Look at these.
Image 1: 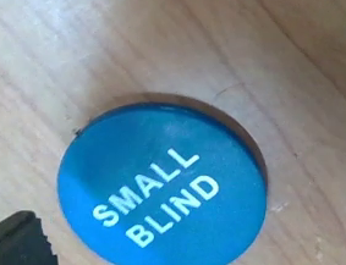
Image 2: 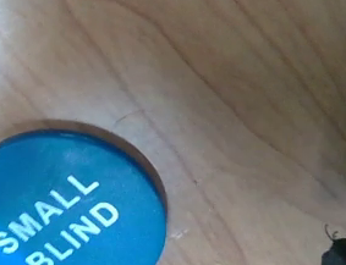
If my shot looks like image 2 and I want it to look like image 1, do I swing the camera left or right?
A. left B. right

A

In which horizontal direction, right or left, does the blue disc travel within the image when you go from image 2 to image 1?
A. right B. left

A

